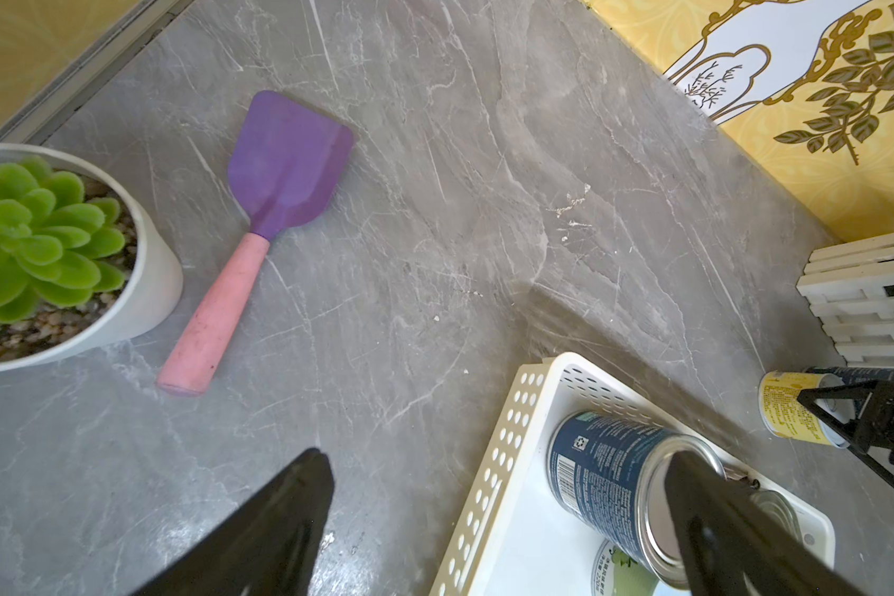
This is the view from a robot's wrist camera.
* **sideways and up-down end effector shift to the potted succulent at (x=83, y=280):** left 16.9 centimeters, up 1.9 centimeters
* **the plant pot at (x=150, y=295) distance from fingertips:** 20.5 centimeters
* **closer_to_gripper the purple trowel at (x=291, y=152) or the pink handle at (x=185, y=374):** the pink handle
* **the potted succulent at (x=83, y=280) depth:** 14.5 centimeters
